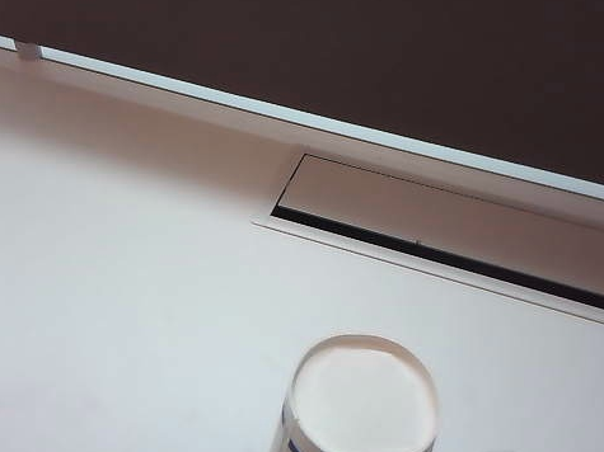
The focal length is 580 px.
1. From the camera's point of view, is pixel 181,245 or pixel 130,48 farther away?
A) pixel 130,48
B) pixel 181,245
A
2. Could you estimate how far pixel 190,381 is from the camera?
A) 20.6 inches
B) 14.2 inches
B
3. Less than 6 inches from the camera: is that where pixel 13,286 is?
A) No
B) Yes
A
